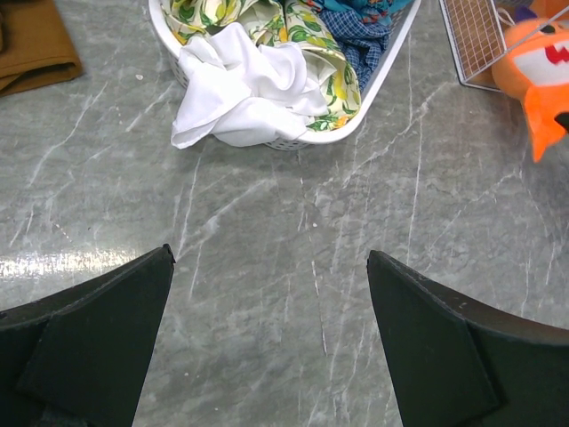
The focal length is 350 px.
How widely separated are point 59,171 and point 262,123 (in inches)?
7.83

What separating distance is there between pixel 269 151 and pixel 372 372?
28.3 centimetres

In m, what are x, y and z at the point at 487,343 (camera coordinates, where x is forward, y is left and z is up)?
(0.062, -0.037, -0.023)

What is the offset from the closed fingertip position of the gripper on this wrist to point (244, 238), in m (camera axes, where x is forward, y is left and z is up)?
(0.231, 0.037, -0.007)

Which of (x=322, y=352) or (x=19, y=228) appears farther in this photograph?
(x=322, y=352)

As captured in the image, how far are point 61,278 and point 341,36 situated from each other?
38.1 cm

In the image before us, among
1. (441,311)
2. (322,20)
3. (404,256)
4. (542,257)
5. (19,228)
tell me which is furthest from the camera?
(542,257)

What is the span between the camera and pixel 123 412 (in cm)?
10.5

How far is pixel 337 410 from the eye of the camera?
0.374 meters

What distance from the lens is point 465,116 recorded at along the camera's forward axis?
56.8 cm

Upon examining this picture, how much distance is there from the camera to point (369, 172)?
0.466 meters

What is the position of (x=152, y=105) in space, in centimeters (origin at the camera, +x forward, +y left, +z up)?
(37.6, 14.2, 12.0)

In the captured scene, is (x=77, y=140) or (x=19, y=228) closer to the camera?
(x=19, y=228)

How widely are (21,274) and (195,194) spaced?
16.8 cm

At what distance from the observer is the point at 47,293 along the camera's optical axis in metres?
0.301

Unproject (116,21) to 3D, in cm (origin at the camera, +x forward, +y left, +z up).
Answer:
(38.3, 18.6, 21.6)

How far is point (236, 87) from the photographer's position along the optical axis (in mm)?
309

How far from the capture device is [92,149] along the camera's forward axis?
343 millimetres

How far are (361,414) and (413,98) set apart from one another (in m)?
0.442

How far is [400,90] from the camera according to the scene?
20.69 inches

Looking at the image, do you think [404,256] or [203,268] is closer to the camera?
[203,268]

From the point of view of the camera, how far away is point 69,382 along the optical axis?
7.9 centimetres

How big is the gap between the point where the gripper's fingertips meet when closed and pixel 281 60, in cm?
22.0

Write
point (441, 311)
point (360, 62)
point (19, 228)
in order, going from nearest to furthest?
point (441, 311), point (19, 228), point (360, 62)

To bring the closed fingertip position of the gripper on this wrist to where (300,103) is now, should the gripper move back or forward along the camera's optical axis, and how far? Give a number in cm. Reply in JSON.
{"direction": "forward", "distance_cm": 18.7}

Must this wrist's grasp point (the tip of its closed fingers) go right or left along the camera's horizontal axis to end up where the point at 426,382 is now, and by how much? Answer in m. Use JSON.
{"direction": "right", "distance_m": 0.043}
